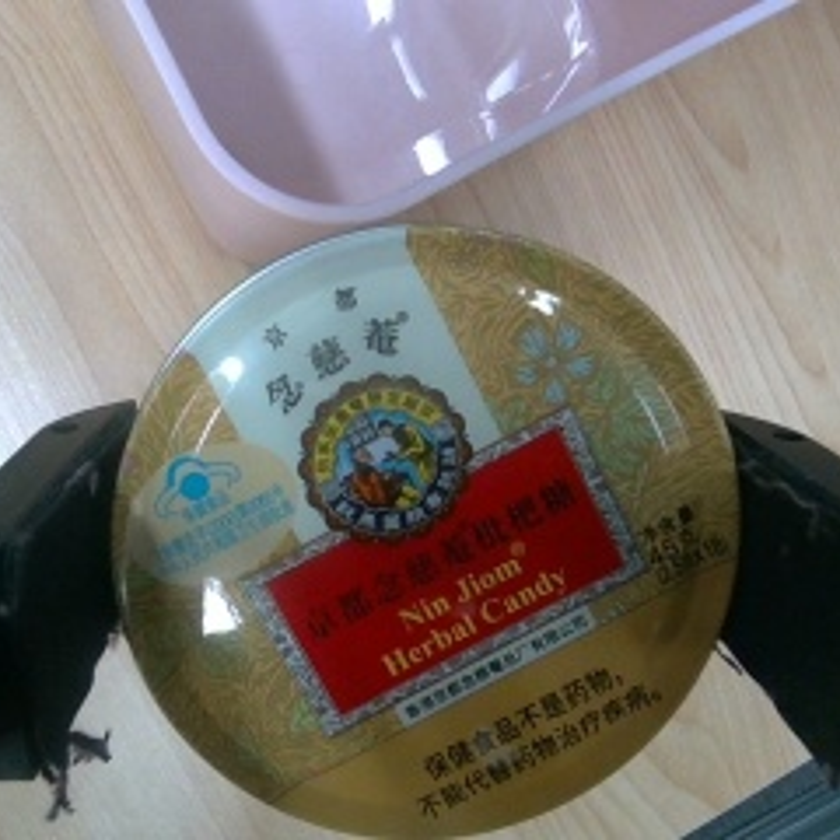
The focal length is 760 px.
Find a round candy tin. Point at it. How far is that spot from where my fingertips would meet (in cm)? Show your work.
Where the fingertips would meet: pixel (395, 463), depth ≈ 11.2 cm
Round candy tin: pixel (425, 516), depth ≈ 7.7 cm
Ahead = object depth - fingertip depth = 7.7 - 11.2 = -3.5 cm
Right of the fingertips ≈ 0.0 cm
Down from the fingertips ≈ 0.3 cm
Straight-line distance = √(ahead² + right² + down²) = √((-3.5)² + 0.0² + 0.3²) = 3.5 cm
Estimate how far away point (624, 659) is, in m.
0.080
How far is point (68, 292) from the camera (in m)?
0.235
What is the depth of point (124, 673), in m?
0.251
